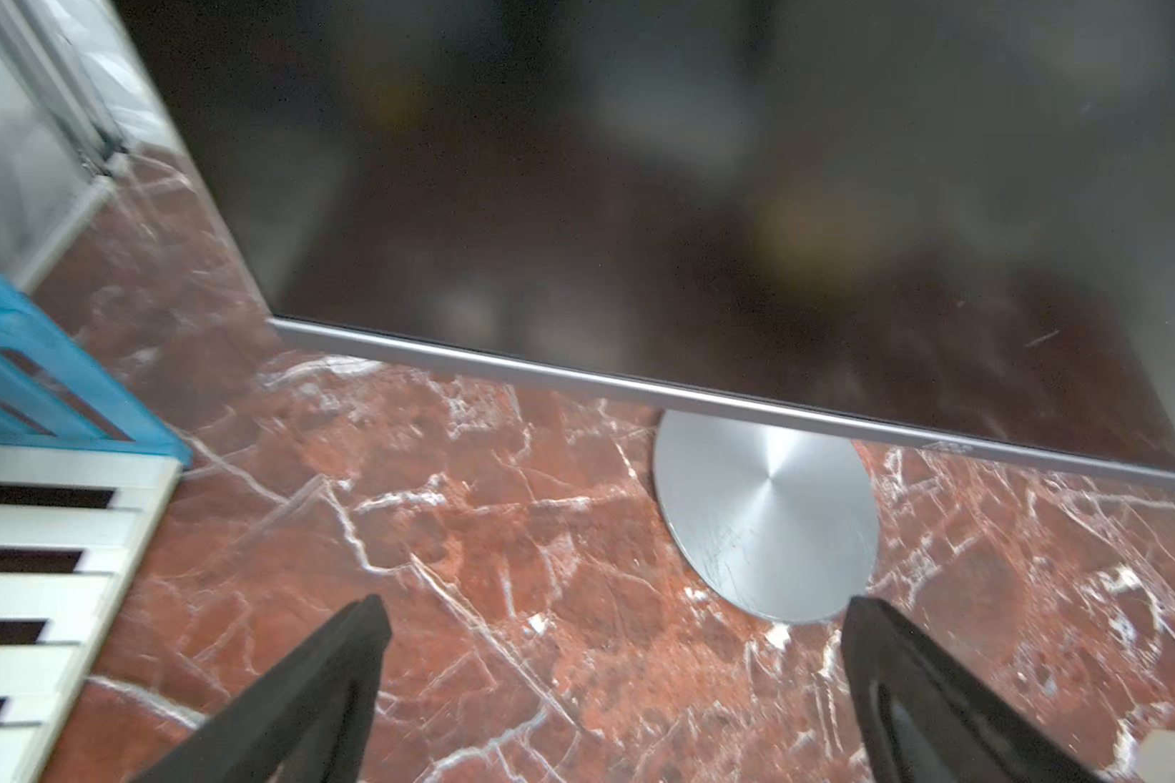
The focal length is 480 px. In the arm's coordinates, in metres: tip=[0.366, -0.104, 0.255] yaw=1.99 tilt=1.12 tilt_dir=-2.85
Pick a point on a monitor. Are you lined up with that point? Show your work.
Monitor: pixel (674, 148)
Spot straight below the gripper: (509, 692)
Error right in the image ≈ 0.001 m
Error up in the image ≈ 0.081 m
Image right, in the arm's axes = (cos(yaw), sin(yaw)) = (cos(1.99), sin(1.99)) = (-0.407, 0.913)
Image up, in the arm's axes = (-sin(yaw), cos(yaw)) = (-0.913, -0.407)
Move = error right × image right + error up × image up = 0.001 × (-0.407, 0.913) + 0.081 × (-0.913, -0.407) = (-0.074, -0.032) m
Goal = tip + move = (0.366, -0.104) + (-0.074, -0.032) = (0.292, -0.136) m
Length of the move = √((-0.074)² + (-0.032)²) = 0.081 m
Lined up (within 0.02 m)? 0.081 ≥ 0.02, so no
